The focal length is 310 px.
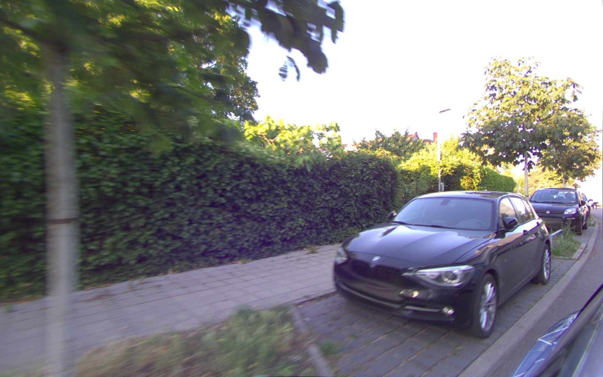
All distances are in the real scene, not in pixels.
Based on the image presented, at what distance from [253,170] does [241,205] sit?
741 mm

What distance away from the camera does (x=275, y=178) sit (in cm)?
694

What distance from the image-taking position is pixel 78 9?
3.55 ft

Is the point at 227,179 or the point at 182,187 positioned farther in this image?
the point at 227,179

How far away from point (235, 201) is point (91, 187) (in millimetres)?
2459

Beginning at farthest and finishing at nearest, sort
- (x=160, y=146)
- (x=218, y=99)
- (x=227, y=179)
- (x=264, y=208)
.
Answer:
(x=264, y=208)
(x=227, y=179)
(x=160, y=146)
(x=218, y=99)

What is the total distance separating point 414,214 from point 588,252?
5617 millimetres

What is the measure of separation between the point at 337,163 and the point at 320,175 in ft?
3.05

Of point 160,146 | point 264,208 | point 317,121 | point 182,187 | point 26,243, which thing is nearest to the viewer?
point 160,146

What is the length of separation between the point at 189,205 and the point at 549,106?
28.7ft

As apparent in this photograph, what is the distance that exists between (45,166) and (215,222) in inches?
107

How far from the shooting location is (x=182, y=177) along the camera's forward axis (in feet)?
17.8

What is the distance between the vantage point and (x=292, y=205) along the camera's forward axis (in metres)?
7.37

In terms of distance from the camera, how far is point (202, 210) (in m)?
5.84

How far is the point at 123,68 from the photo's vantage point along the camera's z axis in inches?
81.3

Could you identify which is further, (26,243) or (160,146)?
(26,243)

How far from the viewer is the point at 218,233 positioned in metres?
6.12

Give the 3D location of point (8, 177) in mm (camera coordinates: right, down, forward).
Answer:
(-3630, -90, 3918)

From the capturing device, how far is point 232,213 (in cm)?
660

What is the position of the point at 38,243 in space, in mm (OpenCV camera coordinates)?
(-3608, 781, 4337)

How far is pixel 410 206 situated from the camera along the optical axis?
192 inches

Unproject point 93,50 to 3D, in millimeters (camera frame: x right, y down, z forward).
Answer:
(-778, -493, 1189)

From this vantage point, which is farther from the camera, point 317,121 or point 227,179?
point 317,121
